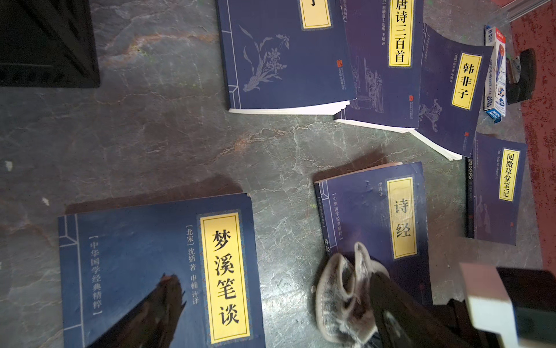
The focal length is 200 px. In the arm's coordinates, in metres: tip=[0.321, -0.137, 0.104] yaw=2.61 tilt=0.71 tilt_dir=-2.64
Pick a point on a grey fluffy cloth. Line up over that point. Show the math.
Grey fluffy cloth: at (339, 289)
Going straight down, the gripper lands at: (240, 249)
Gap right in the picture ~ 0.103 m
Gap up in the picture ~ -0.046 m
Picture right, in the arm's axes = (cos(yaw), sin(yaw)) = (cos(2.61), sin(2.61)) = (-0.862, 0.507)
Picture up, in the arm's axes = (-sin(yaw), cos(yaw)) = (-0.507, -0.862)
Move = gap right * picture right + gap up * picture up = 0.103 * (-0.862, 0.507) + (-0.046) * (-0.507, -0.862) = (-0.065, 0.092) m
Target = tip + move = (0.321, -0.137) + (-0.065, 0.092) = (0.256, -0.045) m
Distance to move = sqrt((-0.065)**2 + 0.092**2) = 0.113 m
Already lined up (within 0.02 m)? 0.113 >= 0.02, so no
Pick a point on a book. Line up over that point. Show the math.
Book: at (373, 211)
Going straight down, the gripper lands at: (240, 249)
Gap right in the picture ~ 0.169 m
Gap up in the picture ~ 0.024 m
Picture right, in the arm's axes = (cos(yaw), sin(yaw)) = (cos(2.61), sin(2.61)) = (-0.862, 0.507)
Picture up, in the arm's axes = (-sin(yaw), cos(yaw)) = (-0.507, -0.862)
Move = gap right * picture right + gap up * picture up = 0.169 * (-0.862, 0.507) + 0.024 * (-0.507, -0.862) = (-0.158, 0.065) m
Target = tip + move = (0.321, -0.137) + (-0.158, 0.065) = (0.163, -0.072) m
Distance to move = sqrt((-0.158)**2 + 0.065**2) = 0.171 m
Already lined up (within 0.02 m)? 0.171 >= 0.02, so no
